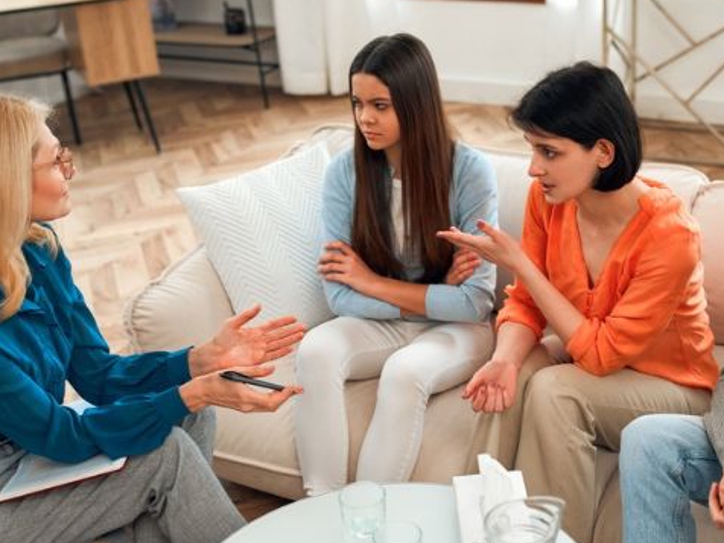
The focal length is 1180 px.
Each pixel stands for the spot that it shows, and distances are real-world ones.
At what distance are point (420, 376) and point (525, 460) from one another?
0.26 metres

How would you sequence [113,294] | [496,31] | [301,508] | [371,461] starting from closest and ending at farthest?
[301,508] < [371,461] < [113,294] < [496,31]

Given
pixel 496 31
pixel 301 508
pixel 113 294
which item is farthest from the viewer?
pixel 496 31

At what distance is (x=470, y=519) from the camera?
5.72 feet

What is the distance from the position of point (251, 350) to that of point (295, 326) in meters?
0.10

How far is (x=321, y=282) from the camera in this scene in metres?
2.58

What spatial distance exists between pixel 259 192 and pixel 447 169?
0.45 meters

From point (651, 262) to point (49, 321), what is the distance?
103cm

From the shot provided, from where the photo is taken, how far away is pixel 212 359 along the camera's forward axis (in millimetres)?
2116

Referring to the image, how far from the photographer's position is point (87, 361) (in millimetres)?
2135

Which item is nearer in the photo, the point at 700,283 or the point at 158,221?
the point at 700,283

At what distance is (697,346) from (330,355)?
2.29 feet

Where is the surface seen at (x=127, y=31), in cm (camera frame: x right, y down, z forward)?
(-91, -94, 472)

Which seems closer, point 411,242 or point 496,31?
point 411,242

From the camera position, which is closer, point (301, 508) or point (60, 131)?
point (301, 508)

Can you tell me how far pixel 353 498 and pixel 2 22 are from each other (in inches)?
152

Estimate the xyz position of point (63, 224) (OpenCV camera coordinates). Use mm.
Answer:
(-1047, -165, 4255)

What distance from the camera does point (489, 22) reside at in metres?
5.03

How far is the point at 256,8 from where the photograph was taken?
5.57m

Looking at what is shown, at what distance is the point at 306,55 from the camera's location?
5378 mm

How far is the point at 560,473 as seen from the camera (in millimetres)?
2050

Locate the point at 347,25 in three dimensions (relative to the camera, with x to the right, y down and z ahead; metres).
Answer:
(-0.06, -1.08, 5.23)

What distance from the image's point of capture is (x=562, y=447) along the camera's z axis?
6.70 feet
